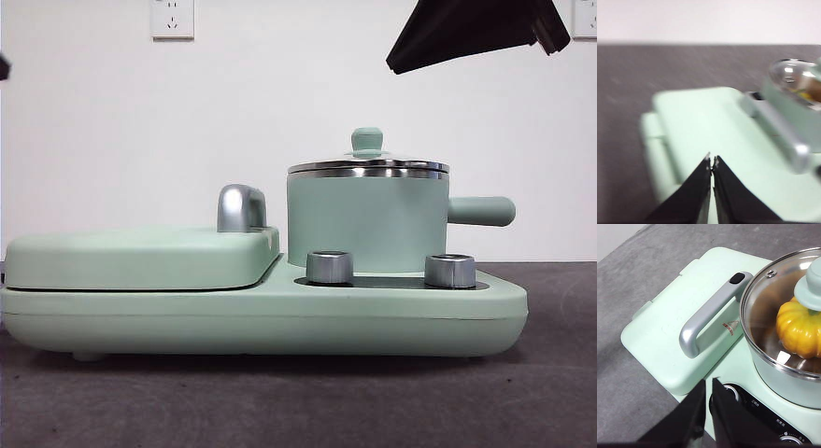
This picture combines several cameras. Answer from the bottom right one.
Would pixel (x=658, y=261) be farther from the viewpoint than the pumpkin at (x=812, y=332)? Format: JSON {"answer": true}
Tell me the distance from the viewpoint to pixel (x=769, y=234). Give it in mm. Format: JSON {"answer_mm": 521}
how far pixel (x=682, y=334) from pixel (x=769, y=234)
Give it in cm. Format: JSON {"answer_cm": 40}
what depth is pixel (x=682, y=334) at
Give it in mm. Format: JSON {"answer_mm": 262}
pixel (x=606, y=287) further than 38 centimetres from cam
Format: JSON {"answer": true}
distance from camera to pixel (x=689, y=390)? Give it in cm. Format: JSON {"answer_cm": 29}
